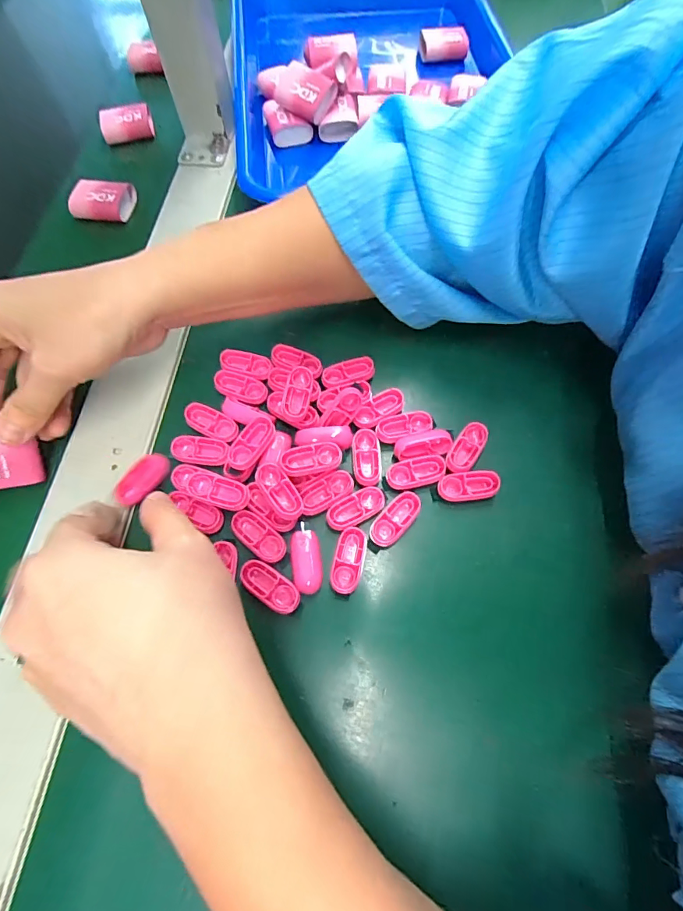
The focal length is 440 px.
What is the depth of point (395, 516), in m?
0.238
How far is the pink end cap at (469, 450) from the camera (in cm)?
25.8
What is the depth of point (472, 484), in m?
0.244
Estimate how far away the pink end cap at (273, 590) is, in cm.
22.3
